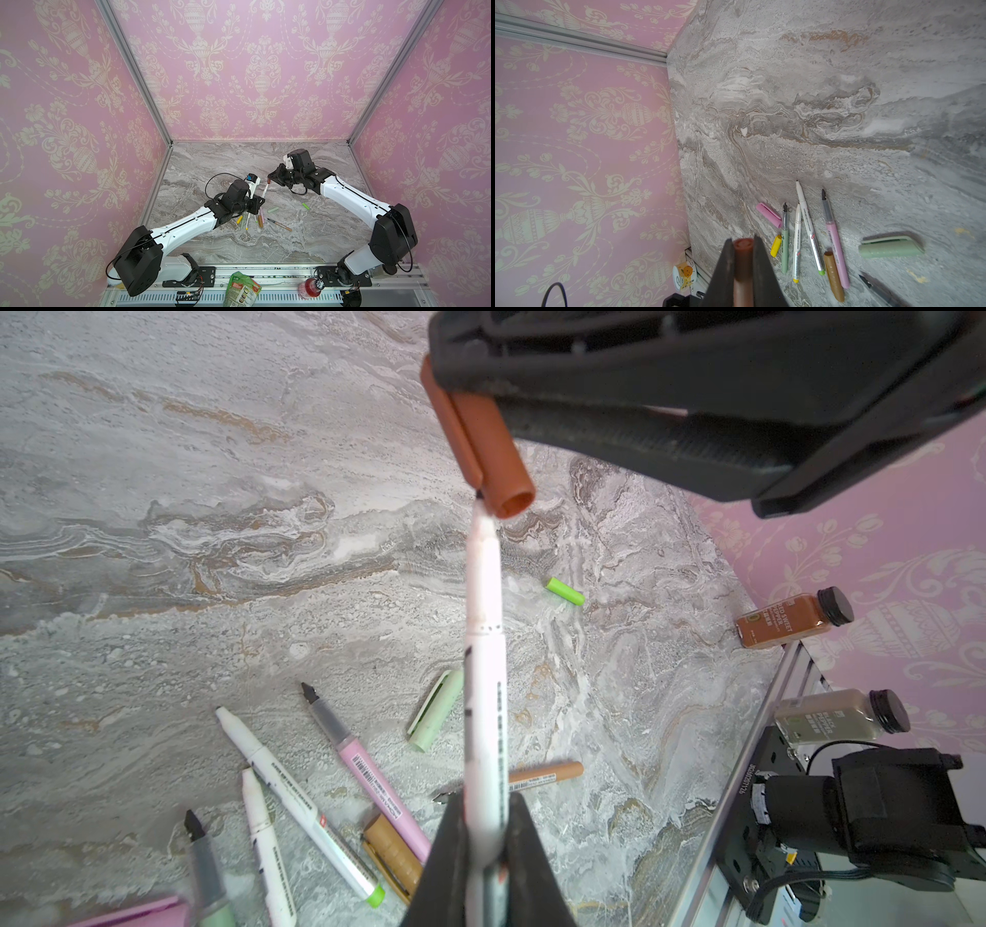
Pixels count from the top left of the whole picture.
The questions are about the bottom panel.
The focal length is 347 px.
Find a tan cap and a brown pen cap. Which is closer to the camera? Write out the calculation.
Tan cap: pixel (391, 856), depth ≈ 19.3 cm
Brown pen cap: pixel (491, 445), depth ≈ 7.5 cm
Depths: 7.5 < 19.3
Closer to the camera: brown pen cap
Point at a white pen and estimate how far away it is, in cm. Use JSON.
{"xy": [484, 684], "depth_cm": 7.8}
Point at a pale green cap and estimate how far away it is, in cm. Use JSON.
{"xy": [434, 707], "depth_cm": 23.5}
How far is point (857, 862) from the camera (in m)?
0.284
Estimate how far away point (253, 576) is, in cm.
21.6
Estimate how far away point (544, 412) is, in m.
0.080
